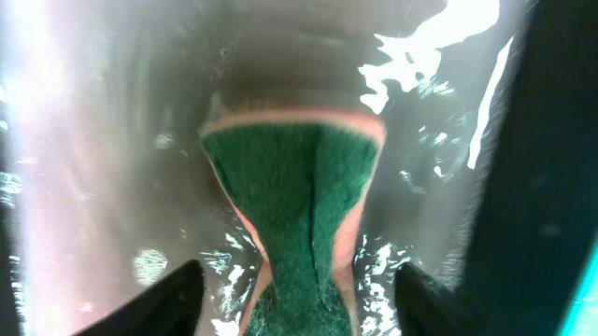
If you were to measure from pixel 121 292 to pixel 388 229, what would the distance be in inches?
4.36

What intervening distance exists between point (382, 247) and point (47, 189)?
0.128 metres

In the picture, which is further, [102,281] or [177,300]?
[102,281]

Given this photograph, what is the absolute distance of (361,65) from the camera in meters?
0.095

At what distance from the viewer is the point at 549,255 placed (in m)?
0.074

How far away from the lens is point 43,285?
0.126 metres

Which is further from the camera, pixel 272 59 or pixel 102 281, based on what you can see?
pixel 102 281

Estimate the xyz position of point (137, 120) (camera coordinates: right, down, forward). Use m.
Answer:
(-0.057, -0.017, 0.105)

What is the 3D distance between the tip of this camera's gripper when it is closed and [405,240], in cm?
4.2

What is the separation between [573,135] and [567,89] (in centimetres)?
1.2

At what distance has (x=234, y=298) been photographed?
12.1cm

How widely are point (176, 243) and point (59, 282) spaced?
5.6cm

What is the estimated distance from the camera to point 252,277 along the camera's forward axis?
0.117m

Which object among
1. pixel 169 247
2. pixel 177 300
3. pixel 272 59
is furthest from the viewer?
pixel 169 247

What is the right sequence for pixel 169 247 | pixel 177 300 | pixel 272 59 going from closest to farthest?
pixel 177 300, pixel 272 59, pixel 169 247

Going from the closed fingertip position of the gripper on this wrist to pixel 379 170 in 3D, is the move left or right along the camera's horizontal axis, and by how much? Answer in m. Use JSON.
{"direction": "right", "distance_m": 0.028}

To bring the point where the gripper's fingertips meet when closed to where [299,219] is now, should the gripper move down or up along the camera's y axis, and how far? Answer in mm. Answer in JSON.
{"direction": "up", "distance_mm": 21}

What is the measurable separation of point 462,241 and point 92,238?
13.9 cm

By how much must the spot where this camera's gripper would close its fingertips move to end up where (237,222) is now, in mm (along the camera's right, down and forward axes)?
(-22, -14, 16)

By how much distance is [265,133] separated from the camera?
0.237 feet

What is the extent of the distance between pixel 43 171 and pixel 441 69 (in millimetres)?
145

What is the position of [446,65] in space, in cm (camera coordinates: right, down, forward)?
(4.5, -3.2, 9.3)

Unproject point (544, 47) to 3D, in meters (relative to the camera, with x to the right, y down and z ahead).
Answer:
(0.066, -0.033, 0.081)

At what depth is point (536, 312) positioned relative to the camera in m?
0.077

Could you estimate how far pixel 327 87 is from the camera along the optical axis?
0.097m

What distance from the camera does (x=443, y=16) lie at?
3.54 inches

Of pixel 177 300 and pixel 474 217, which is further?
pixel 474 217
